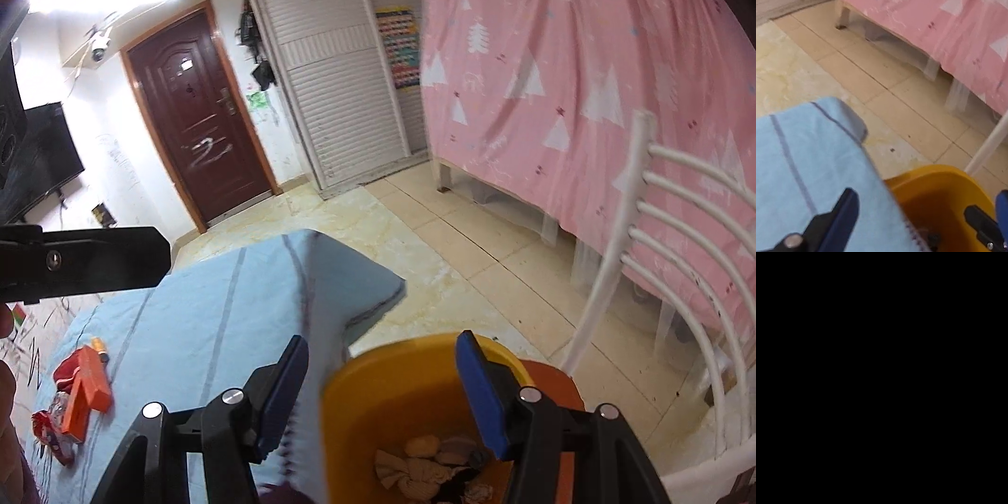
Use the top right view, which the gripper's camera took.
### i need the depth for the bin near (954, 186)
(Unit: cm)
40.4 cm.

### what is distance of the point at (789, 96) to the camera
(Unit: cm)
131.2 cm.

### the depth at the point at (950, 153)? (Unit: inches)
47.3 in.

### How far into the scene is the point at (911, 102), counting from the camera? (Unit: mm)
1384 mm.

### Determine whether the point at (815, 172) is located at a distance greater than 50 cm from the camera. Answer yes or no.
No.

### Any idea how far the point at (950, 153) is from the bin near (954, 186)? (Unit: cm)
83.0 cm.

